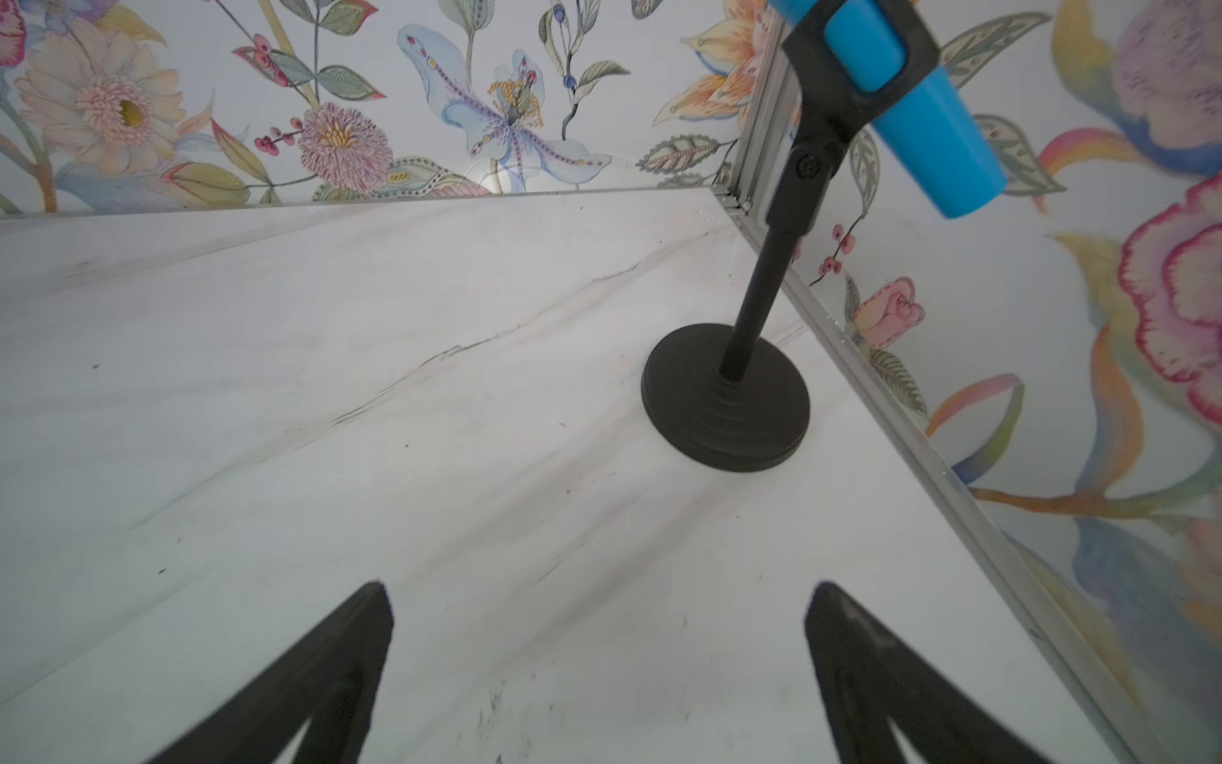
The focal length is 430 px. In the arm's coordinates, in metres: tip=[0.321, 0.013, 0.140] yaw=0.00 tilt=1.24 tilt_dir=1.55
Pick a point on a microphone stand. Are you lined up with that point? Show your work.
Microphone stand: pixel (727, 396)
Going straight down, the gripper lands at: (578, 704)
Error right in the image ≈ 0.095 m
Error up in the image ≈ 0.151 m
Image right, in the arm's axes = (cos(yaw), sin(yaw)) = (cos(0.00), sin(0.00)) = (1.000, 0.000)
Image up, in the arm's axes = (-sin(yaw), cos(yaw)) = (0.000, 1.000)
Move = error right × image right + error up × image up = 0.095 × (1.000, 0.000) + 0.151 × (0.000, 1.000) = (0.095, 0.151) m
New position = tip + move = (0.321, 0.013) + (0.095, 0.151) = (0.416, 0.164) m
Length of the move = √(0.095² + 0.151²) = 0.178 m
Lined up (within 0.02 m)? 0.178 ≥ 0.02, so no
